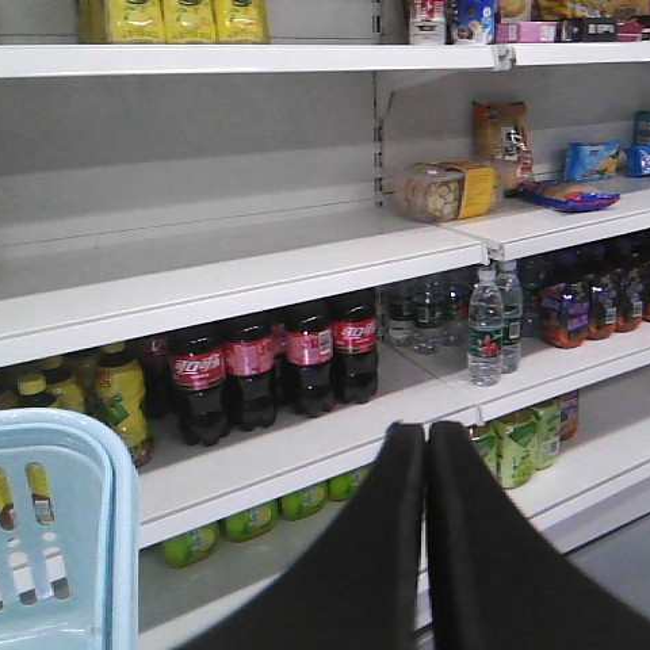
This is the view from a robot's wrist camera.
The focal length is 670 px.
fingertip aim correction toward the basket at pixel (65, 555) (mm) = left: 189, down: 186
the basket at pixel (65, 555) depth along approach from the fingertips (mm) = 192
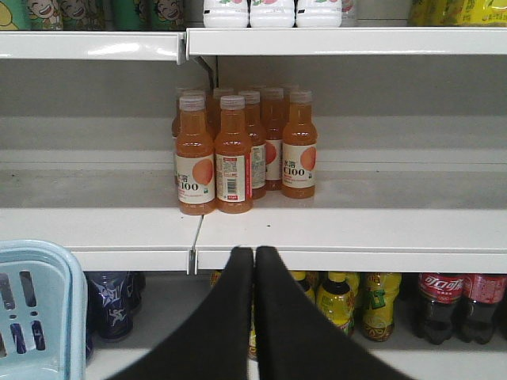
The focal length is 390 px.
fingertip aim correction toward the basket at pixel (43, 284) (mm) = left: 174, down: 134
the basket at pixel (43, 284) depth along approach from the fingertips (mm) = 181
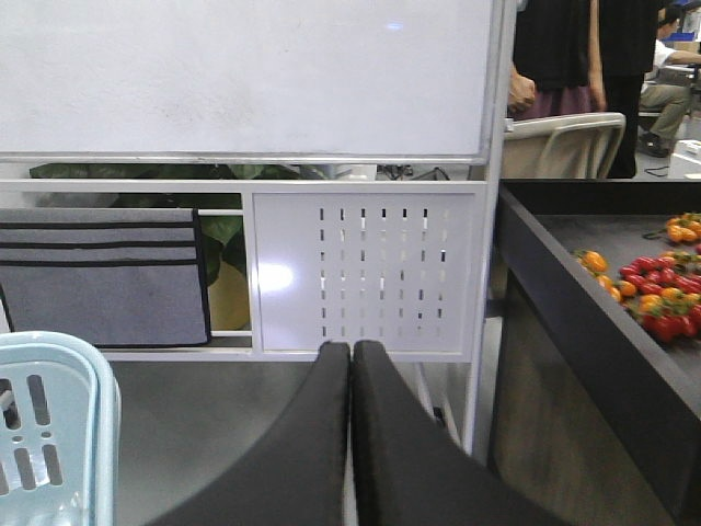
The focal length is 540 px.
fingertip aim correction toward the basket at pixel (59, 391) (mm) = left: 174, down: 132
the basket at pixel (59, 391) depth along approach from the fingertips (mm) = 181
